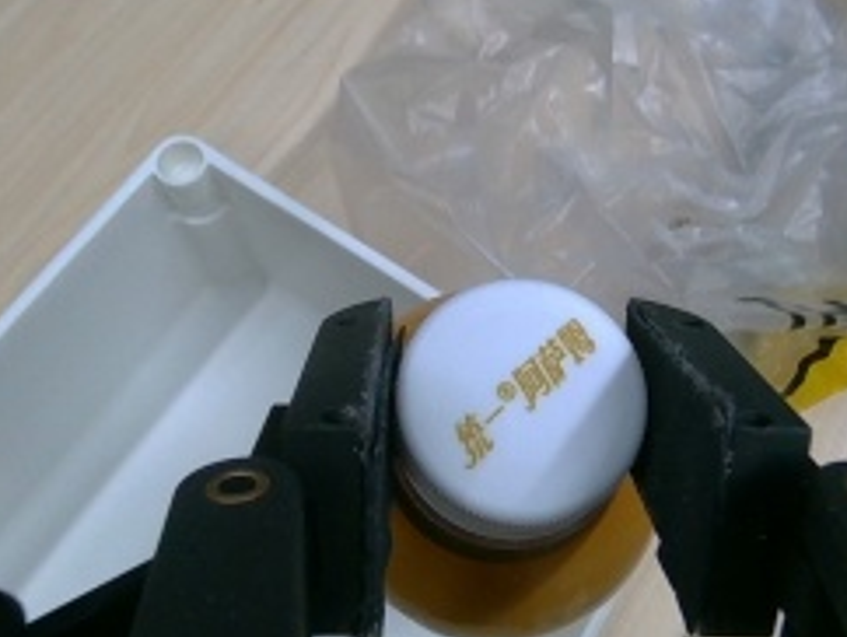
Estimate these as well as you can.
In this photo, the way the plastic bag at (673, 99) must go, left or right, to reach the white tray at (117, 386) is left.
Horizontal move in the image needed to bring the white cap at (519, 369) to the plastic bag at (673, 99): right.
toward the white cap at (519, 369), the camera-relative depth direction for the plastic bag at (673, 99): closer
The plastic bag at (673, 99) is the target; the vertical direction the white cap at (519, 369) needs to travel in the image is up.
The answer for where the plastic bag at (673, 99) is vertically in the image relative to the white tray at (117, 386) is up.
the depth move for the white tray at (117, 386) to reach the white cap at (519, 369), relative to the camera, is closer
